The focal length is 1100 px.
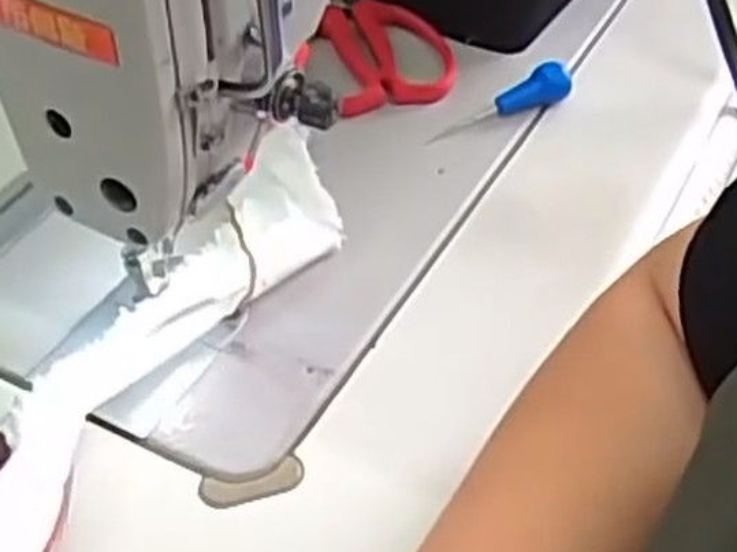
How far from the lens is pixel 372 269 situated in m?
0.542

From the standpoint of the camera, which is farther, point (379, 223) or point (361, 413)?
point (379, 223)

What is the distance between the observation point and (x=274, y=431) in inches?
18.68

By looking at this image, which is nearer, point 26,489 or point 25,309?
point 26,489

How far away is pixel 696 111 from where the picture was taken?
63.4cm

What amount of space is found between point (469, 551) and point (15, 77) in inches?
9.29

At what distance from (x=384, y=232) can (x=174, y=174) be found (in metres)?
0.152

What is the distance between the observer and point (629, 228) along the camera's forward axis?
533 mm

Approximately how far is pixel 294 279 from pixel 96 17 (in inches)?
7.28

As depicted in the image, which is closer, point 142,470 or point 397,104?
point 142,470

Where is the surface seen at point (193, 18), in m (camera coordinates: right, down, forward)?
(-0.060, -0.090, 0.389)

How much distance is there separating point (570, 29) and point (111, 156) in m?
0.378

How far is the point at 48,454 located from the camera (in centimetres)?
44.4

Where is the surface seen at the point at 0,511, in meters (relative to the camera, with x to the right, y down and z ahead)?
(-0.128, 0.083, 0.406)

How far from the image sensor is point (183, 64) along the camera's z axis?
0.396 meters

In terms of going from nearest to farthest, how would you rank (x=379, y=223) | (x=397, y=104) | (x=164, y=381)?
(x=164, y=381) < (x=379, y=223) < (x=397, y=104)

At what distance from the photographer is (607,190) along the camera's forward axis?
1.810ft

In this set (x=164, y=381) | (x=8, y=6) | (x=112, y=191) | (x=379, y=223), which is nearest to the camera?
(x=8, y=6)

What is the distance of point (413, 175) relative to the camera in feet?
1.919

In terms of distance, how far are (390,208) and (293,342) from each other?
9.8 centimetres

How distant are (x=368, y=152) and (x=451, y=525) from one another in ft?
0.849

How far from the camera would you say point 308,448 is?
18.45 inches

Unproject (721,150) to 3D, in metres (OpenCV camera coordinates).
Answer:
(0.207, -0.073, 0.624)
